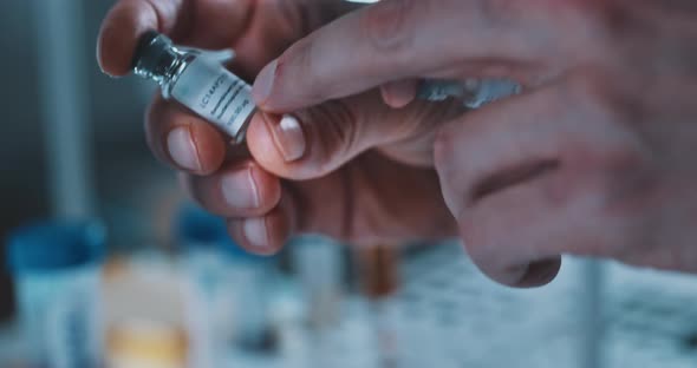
Operator: How much distance separates the camera from the glass vial located at (196,83)?
[1] 331 mm
[2] 571 mm
[3] 986 mm
Robot: 1
Operator: How far away from the viewer does the vial label sit?
[1] 329 mm
[2] 499 mm
[3] 758 mm
[4] 216 mm
Robot: 1
Operator: Tell me how far into the scene the metal crimp cap on vial located at (154,56) sits, measured from the camera.
[1] 164 mm
[2] 333 mm
Robot: 2
Operator: Range to the spot at (174,73)?
[1] 205 mm
[2] 535 mm
[3] 331 mm
Robot: 3
Operator: What is the distance between the camera and the spot at (640,144)?
[1] 180 mm
[2] 263 mm
Robot: 2
Operator: Say the depth of the spot at (572,245).
[1] 274 mm
[2] 67 mm
[3] 33 mm
[4] 136 mm
Robot: 1
